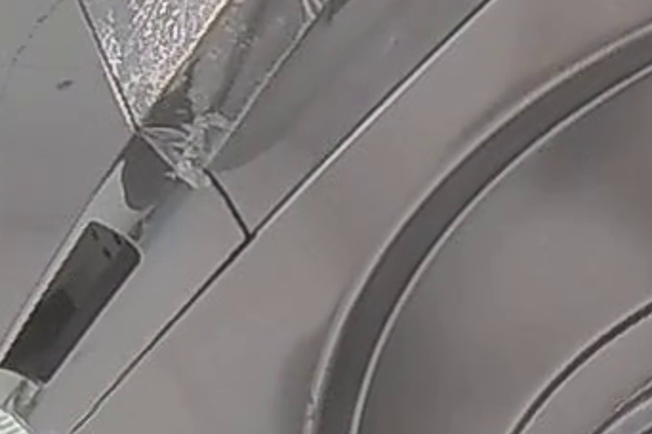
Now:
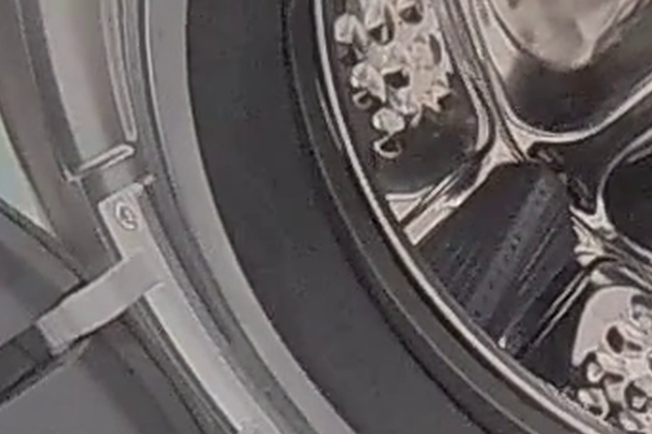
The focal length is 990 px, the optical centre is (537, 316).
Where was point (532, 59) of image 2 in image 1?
out of view
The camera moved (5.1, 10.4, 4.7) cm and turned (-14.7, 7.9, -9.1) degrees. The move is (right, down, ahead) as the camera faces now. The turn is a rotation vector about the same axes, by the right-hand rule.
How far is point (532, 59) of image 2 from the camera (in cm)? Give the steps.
In image 1: out of view, so can't triangulate
Depth ≈ 57.9 cm
